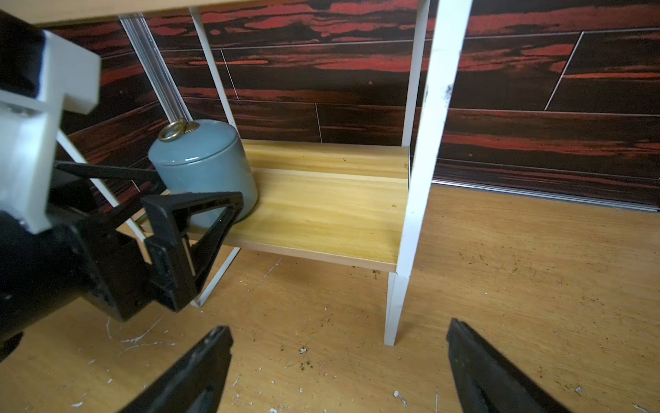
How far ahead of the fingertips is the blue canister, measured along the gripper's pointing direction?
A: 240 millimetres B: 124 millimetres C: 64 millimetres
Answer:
B: 124 millimetres
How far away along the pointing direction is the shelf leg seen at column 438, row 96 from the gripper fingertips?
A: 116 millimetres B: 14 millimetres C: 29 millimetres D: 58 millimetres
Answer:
D: 58 millimetres
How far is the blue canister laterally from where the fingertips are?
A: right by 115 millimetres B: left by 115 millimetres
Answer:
B: left by 115 millimetres
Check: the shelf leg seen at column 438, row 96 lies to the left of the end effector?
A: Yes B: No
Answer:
B: No
